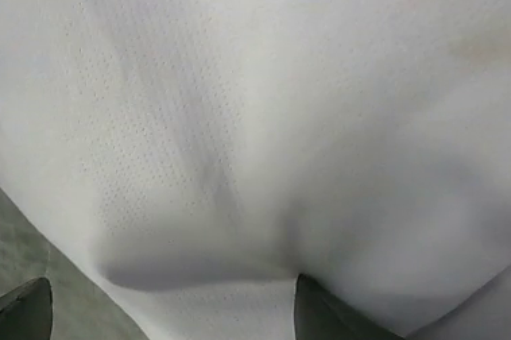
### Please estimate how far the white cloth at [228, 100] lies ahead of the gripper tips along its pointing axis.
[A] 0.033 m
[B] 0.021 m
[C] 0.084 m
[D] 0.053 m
B

